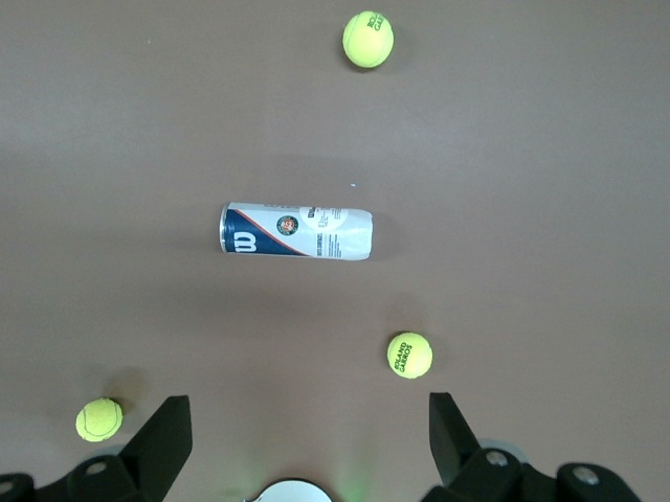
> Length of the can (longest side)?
Approx. 8.3 in.
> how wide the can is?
Approx. 2.7 in.
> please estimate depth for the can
Approx. 22.2 in.
